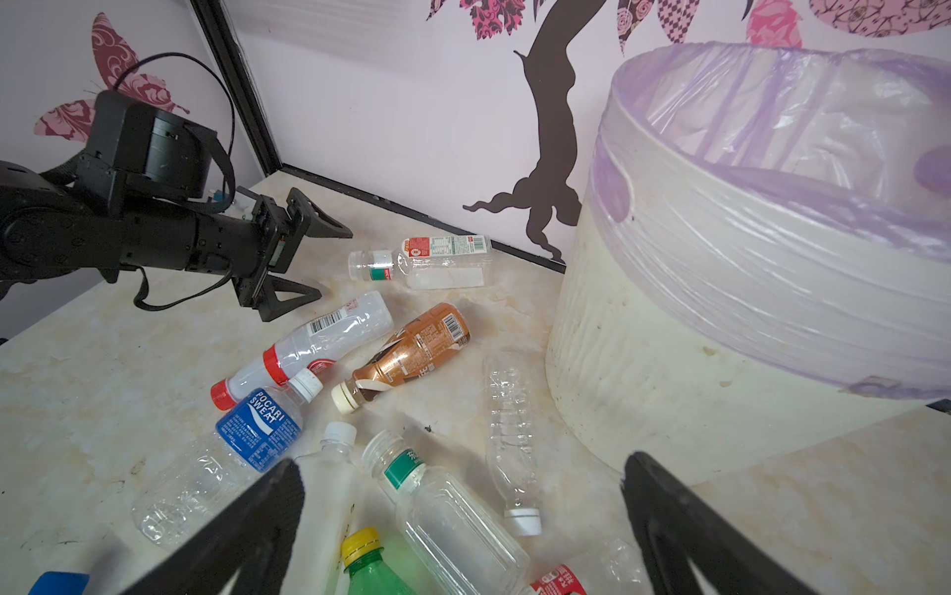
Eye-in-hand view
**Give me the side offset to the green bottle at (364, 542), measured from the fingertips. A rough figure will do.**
Best guess: 8 cm to the left.

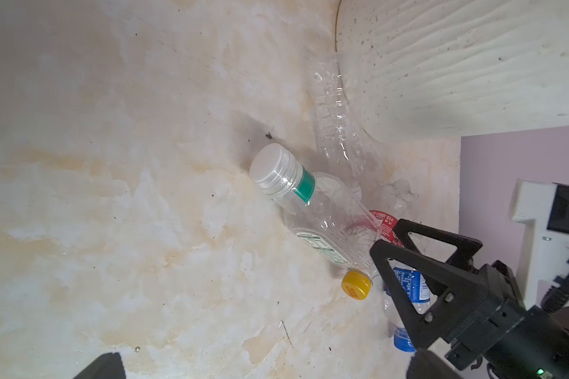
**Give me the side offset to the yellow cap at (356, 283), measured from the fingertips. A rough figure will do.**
Best guess: 11 cm to the right.

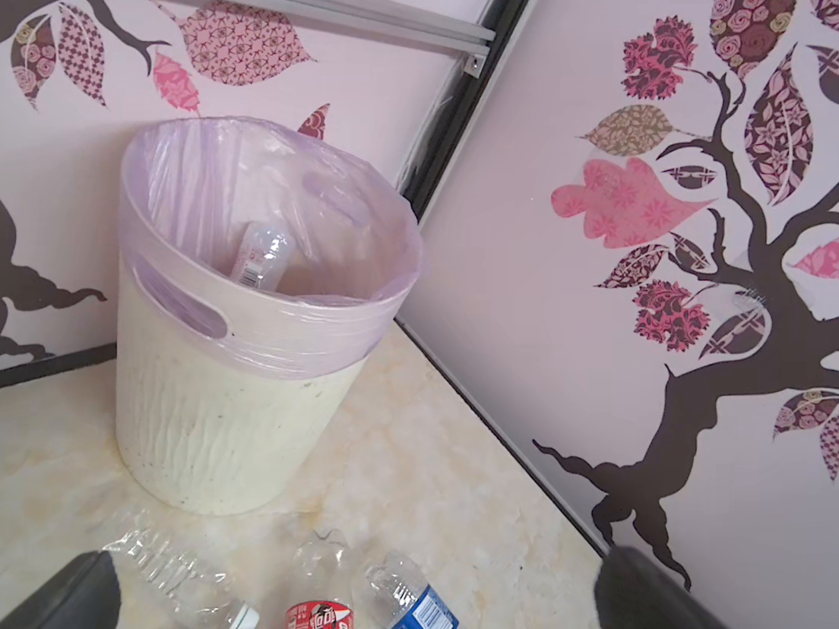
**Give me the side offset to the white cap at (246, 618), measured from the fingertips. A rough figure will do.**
Best guess: 9 cm to the left.

